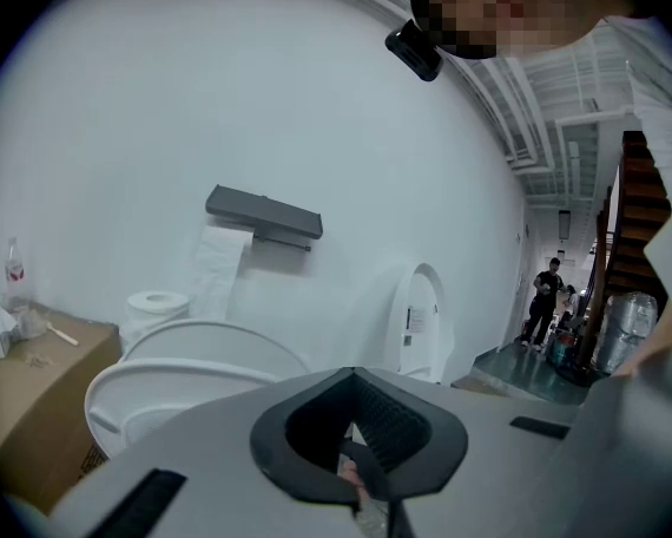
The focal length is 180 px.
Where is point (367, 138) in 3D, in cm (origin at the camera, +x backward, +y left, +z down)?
(-57.6, -10.8, -48.4)

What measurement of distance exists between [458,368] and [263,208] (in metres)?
1.585

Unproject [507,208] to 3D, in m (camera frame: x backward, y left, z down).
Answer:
(-1.261, -1.652, -0.623)

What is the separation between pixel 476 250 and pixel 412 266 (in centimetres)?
76.1

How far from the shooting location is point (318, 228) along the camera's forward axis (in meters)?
0.467

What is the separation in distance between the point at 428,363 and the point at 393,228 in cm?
61.1

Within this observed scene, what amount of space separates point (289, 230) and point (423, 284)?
0.570 metres

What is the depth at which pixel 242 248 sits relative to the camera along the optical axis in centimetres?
39.4

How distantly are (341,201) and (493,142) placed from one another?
70.29 inches

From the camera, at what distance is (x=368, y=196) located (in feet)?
1.970

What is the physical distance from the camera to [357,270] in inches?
24.09

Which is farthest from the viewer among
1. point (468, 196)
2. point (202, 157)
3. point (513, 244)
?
point (513, 244)

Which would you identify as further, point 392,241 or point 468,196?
point 468,196

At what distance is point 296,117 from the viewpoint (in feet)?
1.537

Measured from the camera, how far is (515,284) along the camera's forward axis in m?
1.581

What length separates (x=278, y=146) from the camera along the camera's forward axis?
0.461 metres

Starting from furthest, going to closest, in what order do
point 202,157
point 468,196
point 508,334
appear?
point 508,334
point 468,196
point 202,157

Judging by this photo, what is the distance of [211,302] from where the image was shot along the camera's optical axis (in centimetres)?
37.3

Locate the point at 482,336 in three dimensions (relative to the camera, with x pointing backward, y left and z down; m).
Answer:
(-1.219, -1.293, 0.593)

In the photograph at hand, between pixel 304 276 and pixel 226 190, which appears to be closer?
pixel 226 190

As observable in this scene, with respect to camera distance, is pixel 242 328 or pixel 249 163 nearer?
pixel 242 328

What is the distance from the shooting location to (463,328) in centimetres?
101.3

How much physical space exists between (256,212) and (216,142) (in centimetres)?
26.2
